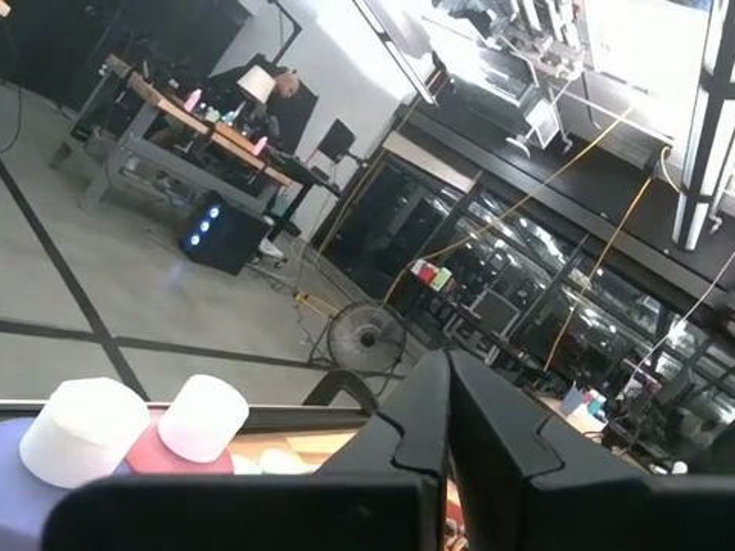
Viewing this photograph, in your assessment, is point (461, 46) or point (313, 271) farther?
point (313, 271)

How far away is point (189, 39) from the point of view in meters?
3.895

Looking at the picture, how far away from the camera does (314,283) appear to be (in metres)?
4.584

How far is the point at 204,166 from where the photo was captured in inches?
135.66

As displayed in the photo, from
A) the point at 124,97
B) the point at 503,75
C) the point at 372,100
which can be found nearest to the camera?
the point at 124,97

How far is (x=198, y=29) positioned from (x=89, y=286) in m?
2.482

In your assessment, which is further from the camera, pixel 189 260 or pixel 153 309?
pixel 189 260

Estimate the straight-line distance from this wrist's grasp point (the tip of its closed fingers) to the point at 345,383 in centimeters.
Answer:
63.2

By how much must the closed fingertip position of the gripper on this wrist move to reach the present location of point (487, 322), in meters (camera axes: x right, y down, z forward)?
(0.967, 0.363, 3.882)

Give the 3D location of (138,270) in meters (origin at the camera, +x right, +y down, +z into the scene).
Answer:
(-1.232, -0.027, 2.794)

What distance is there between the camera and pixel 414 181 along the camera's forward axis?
4.854 metres

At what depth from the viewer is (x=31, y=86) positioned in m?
3.845

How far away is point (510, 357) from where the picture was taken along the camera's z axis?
375.5 cm

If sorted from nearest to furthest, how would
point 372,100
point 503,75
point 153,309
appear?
point 153,309 < point 503,75 < point 372,100

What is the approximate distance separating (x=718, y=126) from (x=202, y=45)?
3558 millimetres

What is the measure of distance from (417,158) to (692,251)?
2.576m

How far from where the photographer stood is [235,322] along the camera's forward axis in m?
3.019

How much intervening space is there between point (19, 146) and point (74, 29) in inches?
43.79

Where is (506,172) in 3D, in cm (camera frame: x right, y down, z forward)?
(128.0, -95.0, 448.4)

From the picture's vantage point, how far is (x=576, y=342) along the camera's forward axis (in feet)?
12.852

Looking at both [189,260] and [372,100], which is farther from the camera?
[372,100]

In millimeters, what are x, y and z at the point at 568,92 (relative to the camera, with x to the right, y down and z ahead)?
(1549, -1407, 3694)

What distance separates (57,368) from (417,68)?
11.228 feet

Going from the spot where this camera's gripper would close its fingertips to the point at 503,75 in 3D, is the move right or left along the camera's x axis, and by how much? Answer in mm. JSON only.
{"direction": "right", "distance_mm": 1035}

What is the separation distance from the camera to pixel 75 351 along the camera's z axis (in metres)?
1.864

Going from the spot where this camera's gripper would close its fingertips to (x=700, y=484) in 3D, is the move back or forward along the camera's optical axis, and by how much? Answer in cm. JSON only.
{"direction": "back", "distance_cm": 7.5}

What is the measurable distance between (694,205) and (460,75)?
2.149m
